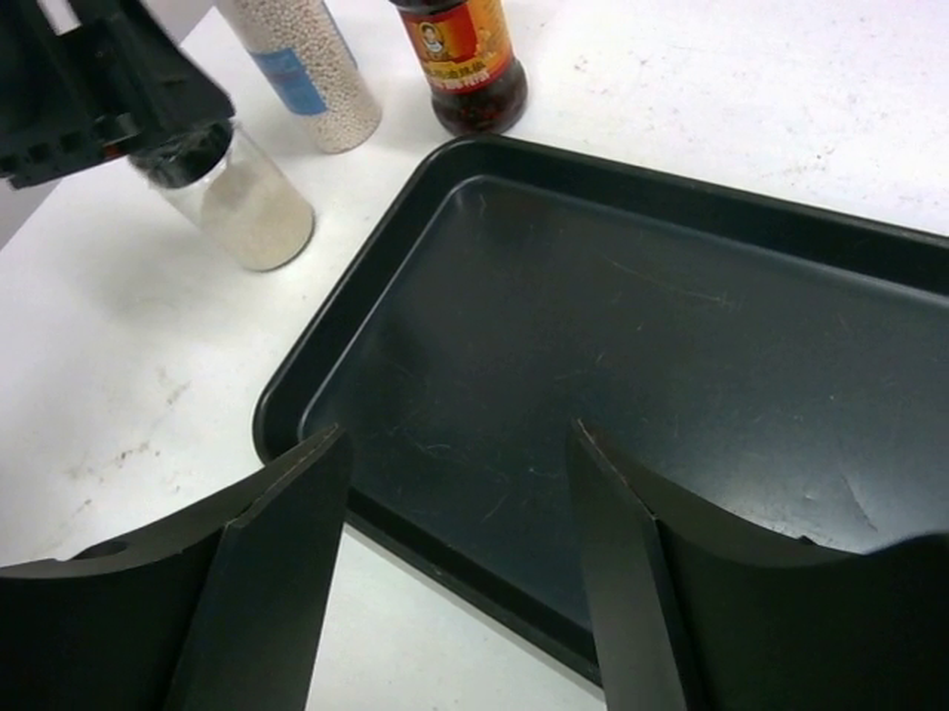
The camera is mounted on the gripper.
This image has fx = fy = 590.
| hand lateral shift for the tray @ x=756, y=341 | Right 14 cm |
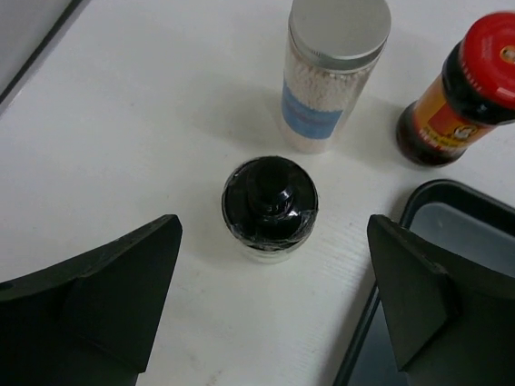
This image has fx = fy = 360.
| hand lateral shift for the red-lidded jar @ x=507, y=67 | Right 14 cm |
